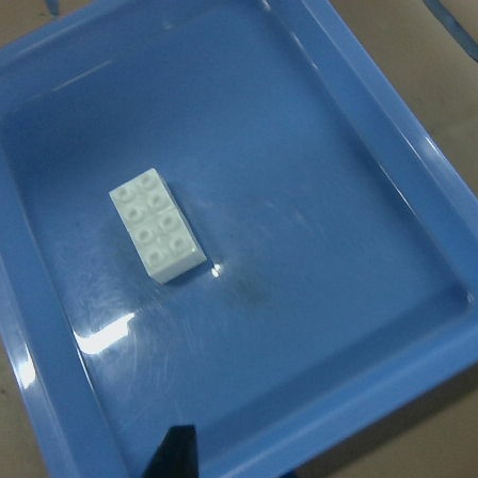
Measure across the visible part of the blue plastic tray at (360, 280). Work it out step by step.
Real size ~ 26.5 cm
Opposite edges: (2, 334), (417, 122)
Size in pixels = sqrt((417 - 2)**2 + (334 - 122)**2) = 466 px
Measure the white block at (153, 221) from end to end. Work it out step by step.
Real size ~ 6.7 cm
Opposite edges: (131, 180), (181, 273)
Size in pixels = sqrt((181 - 131)**2 + (273 - 180)**2) = 106 px
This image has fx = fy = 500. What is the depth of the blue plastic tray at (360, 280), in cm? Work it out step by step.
Depth = focal length * real size / size in pixels = 500 * 26.5 / 466 = 28.4 cm
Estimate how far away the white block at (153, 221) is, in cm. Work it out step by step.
Depth = focal length * real size / size in pixels = 500 * 6.7 / 106 = 31.6 cm
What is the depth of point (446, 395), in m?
0.269
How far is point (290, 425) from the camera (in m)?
0.265
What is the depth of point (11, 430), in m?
0.289
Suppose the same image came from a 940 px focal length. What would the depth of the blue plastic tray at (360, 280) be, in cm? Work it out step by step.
Depth = focal length * real size / size in pixels = 940 * 26.5 / 466 = 53.5 cm
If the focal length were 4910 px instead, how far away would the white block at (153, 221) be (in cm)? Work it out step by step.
Depth = focal length * real size / size in pixels = 4910 * 6.7 / 106 = 310.3 cm
